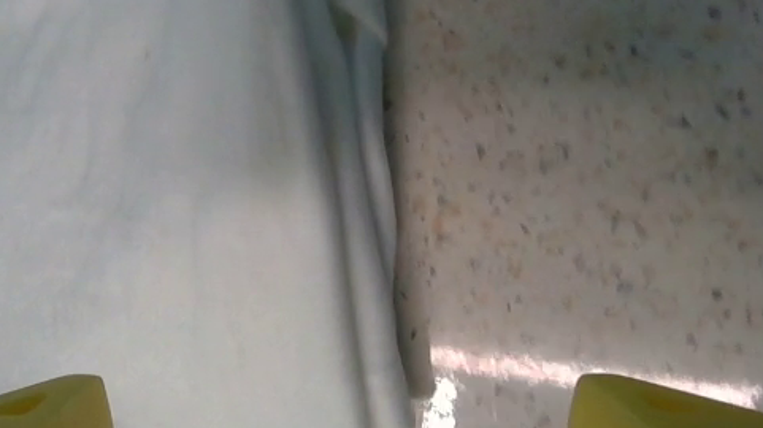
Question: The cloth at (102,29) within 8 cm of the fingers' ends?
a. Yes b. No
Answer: b

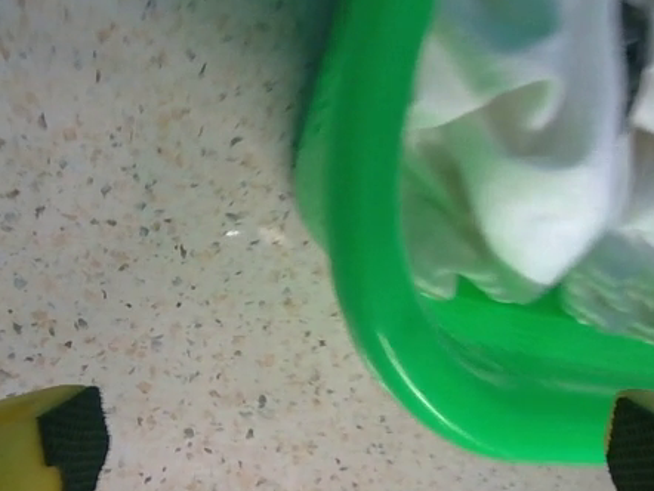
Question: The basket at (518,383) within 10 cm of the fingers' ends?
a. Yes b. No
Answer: a

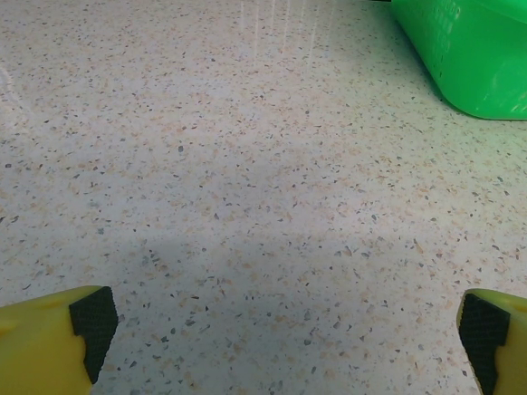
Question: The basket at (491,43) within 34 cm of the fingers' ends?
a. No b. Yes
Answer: b

